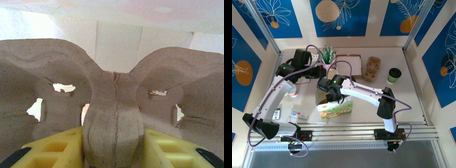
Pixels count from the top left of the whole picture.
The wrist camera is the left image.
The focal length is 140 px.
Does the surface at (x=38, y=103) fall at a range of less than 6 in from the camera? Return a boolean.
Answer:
True
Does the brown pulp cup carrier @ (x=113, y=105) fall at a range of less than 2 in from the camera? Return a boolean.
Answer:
False
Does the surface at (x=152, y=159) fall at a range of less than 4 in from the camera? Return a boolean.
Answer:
True
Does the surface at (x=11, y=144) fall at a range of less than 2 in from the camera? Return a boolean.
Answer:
False
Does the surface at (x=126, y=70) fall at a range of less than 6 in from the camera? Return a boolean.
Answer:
False
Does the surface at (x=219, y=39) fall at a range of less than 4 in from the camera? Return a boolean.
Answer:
False
